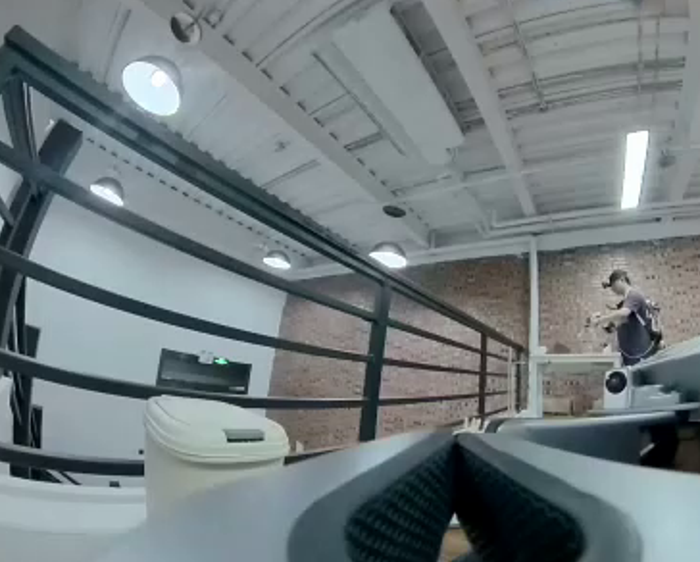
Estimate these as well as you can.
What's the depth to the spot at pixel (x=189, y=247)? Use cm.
It's 86 cm away.

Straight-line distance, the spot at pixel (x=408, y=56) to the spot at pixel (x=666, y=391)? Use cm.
They're about 291 cm apart.

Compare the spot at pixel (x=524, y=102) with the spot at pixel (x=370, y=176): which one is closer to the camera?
Should be the spot at pixel (x=524, y=102).

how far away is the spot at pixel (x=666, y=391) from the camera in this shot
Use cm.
10 cm, roughly.

